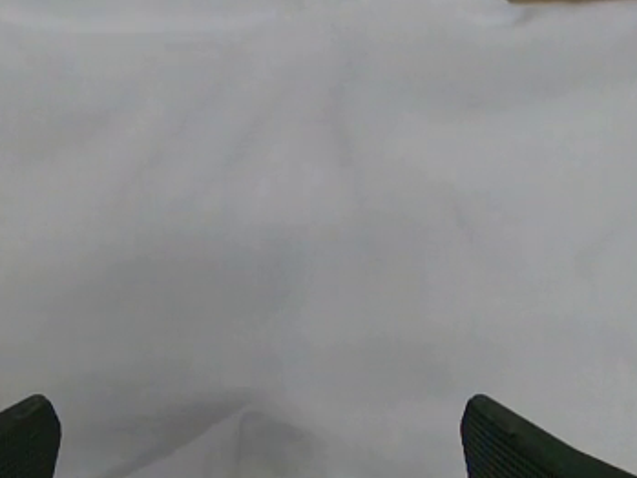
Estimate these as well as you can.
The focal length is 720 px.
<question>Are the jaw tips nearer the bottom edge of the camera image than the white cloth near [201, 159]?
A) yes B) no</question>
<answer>A)</answer>
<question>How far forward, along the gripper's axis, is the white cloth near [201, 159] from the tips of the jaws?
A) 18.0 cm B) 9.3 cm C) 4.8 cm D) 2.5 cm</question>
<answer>B)</answer>
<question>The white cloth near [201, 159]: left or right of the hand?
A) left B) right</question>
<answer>A)</answer>
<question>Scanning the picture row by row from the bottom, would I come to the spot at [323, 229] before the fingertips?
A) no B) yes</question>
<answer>A)</answer>
